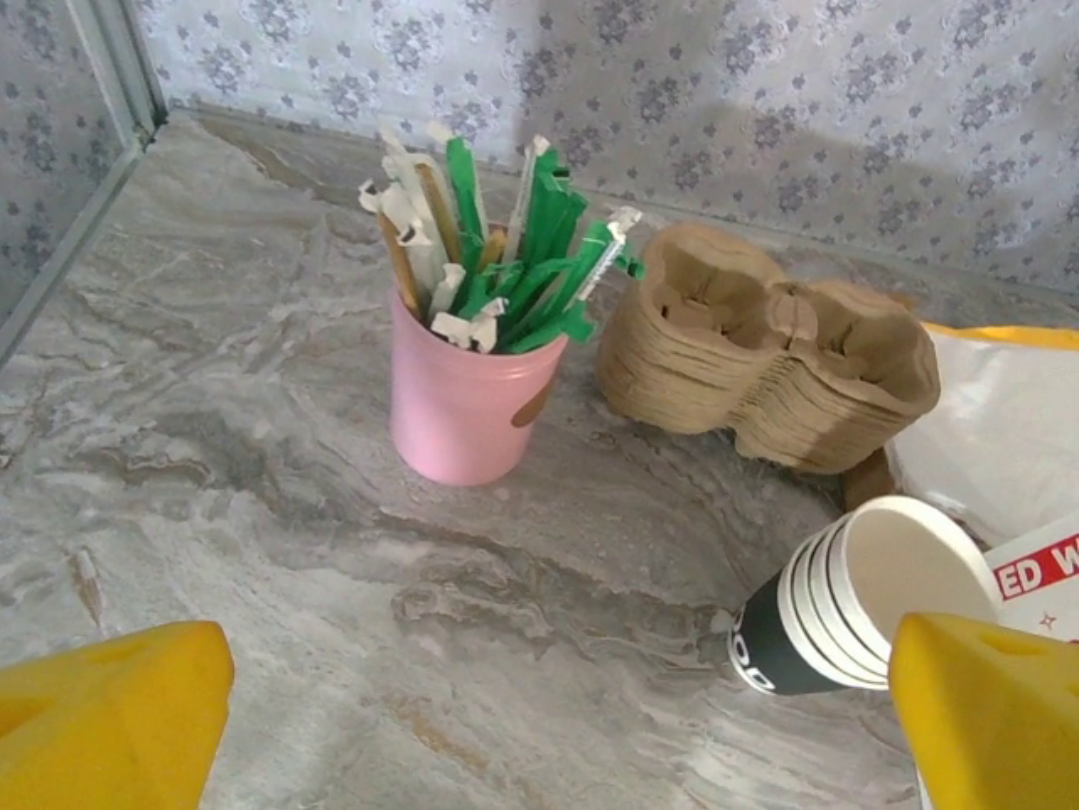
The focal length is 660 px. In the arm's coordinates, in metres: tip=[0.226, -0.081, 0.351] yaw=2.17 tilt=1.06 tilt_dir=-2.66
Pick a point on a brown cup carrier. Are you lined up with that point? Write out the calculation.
Brown cup carrier: at (818, 370)
Spot straight below the gripper: (428, 801)
Offset right in the picture: about 0.210 m
Offset up in the picture: about 0.230 m
Picture right, in the arm's axes = (cos(yaw), sin(yaw)) = (cos(2.17), sin(2.17)) = (-0.564, 0.826)
Picture up, in the arm's axes = (-sin(yaw), cos(yaw)) = (-0.826, -0.564)
Move = offset right * picture right + offset up * picture up = 0.210 * (-0.564, 0.826) + 0.230 * (-0.826, -0.564) = (-0.308, 0.044) m
Goal = tip + move = (0.226, -0.081) + (-0.308, 0.044) = (-0.082, -0.037) m
Length of the move = sqrt((-0.308)^2 + 0.044^2) = 0.311 m
Lined up (within 0.02 m)? 0.311 >= 0.02, so no
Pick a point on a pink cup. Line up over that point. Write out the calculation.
Pink cup: at (466, 409)
Spot straight below the gripper: (428, 801)
Offset right in the picture: about -0.004 m
Offset up in the picture: about 0.194 m
Picture right, in the arm's axes = (cos(yaw), sin(yaw)) = (cos(2.17), sin(2.17)) = (-0.564, 0.826)
Picture up, in the arm's axes = (-sin(yaw), cos(yaw)) = (-0.826, -0.564)
Move = offset right * picture right + offset up * picture up = -0.004 * (-0.564, 0.826) + 0.194 * (-0.826, -0.564) = (-0.158, -0.113) m
Goal = tip + move = (0.226, -0.081) + (-0.158, -0.113) = (0.068, -0.194) m
Length of the move = sqrt((-0.158)^2 + (-0.113)^2) = 0.194 m
Lined up before the move (within 0.02 m)? 0.194 >= 0.02, so no
